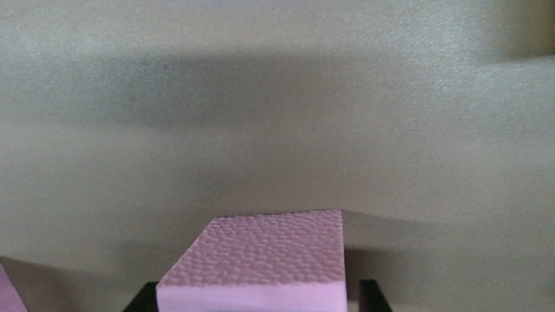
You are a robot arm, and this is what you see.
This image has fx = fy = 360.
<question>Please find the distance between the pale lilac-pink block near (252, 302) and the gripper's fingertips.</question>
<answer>54 mm</answer>
